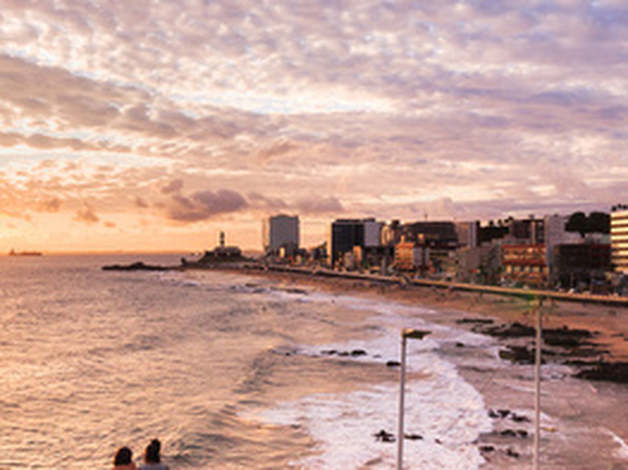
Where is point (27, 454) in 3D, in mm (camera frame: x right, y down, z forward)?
(-13379, 10281, 30778)

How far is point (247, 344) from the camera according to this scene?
245 ft

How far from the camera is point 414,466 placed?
32540 mm

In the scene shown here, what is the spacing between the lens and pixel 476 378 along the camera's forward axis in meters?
57.7

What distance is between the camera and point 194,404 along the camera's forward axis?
1718 inches

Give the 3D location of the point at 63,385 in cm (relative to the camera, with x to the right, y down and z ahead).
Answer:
(-1812, 1093, 4808)

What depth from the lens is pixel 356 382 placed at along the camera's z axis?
5392 cm

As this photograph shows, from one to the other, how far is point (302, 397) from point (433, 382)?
38.5 feet

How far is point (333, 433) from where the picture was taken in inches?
1505

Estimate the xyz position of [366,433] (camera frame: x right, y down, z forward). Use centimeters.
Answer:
(260, 1088, 3809)

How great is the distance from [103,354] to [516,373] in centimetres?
3652

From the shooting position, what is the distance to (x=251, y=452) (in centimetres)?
3353

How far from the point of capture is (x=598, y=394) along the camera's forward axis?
50.7 meters

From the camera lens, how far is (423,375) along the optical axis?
5770 centimetres
